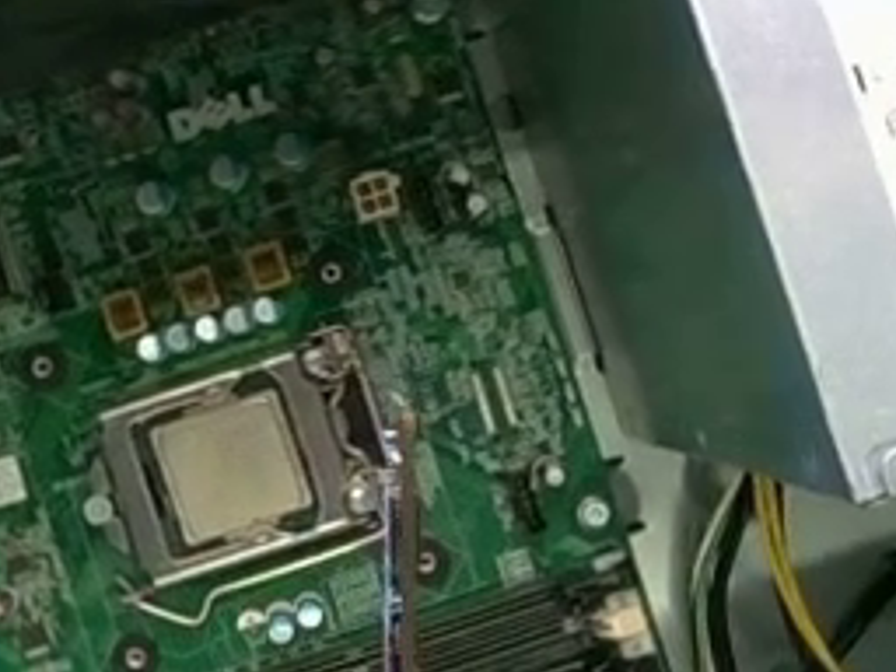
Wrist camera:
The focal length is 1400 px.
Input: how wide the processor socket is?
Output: About 2.6 in, judging by the image.
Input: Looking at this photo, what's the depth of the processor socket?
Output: Estimated at 13.3 in.
